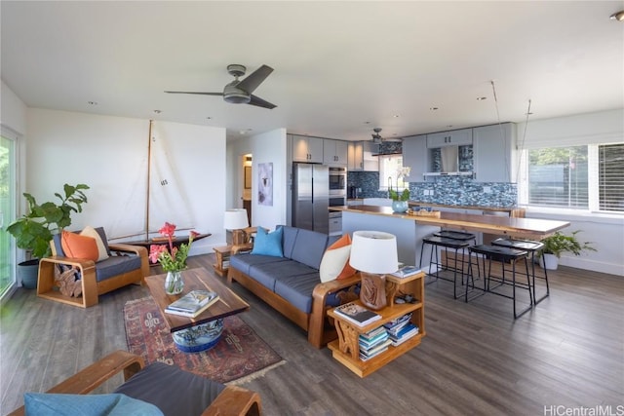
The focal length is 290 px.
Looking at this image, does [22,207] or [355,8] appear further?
[22,207]

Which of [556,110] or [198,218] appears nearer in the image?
[556,110]

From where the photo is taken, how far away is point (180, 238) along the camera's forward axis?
16.7ft

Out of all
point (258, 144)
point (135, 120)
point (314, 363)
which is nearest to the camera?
point (314, 363)

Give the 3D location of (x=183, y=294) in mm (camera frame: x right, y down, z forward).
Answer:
(-1162, 787, 2617)

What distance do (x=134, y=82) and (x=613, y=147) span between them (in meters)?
6.92

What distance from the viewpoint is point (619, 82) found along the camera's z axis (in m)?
3.28

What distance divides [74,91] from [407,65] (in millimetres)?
3898

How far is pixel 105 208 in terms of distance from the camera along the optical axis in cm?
484

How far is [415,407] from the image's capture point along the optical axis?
1.83 m

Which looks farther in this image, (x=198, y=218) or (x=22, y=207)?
(x=198, y=218)

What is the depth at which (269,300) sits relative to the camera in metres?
3.13

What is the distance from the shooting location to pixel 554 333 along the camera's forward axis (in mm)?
2711

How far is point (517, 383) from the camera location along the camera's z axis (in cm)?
204

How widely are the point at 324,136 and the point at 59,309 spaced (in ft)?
18.5

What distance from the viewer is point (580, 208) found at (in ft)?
16.1

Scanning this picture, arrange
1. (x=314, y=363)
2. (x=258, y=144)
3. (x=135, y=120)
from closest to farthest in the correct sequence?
(x=314, y=363), (x=135, y=120), (x=258, y=144)

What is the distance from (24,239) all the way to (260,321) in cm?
303

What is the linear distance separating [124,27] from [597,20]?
342 cm

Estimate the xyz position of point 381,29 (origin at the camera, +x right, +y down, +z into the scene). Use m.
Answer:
(0.52, -1.33, 2.16)

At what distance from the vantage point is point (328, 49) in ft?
8.08

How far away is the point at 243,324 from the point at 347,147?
18.7 ft

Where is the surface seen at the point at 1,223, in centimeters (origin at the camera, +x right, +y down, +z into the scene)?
(-373, 19, 347)
